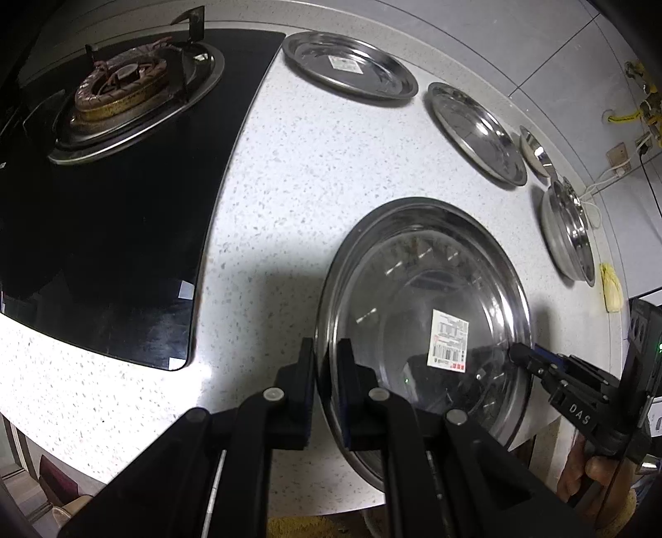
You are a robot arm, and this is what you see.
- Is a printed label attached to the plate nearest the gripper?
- Yes, it is.
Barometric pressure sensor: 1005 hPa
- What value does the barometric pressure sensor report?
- 1005 hPa
- Depth comparison between pixel <287, 333> and the white speckled counter at <289, 165>: which is farther?
- The white speckled counter at <289, 165>.
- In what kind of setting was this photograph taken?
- The photograph was taken in a kitchen.
- farther from camera: the large steel plate at <413, 298> or pixel <425, 112>?
- Pixel <425, 112>.
- How far is pixel <452, 129> from me, looking through this camera?
- 9.3 in.
- Judge whether the small plate at <351, 66> lies more than 20 in away from the camera.
- No.
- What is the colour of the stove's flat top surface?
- The stove's flat top surface is black.
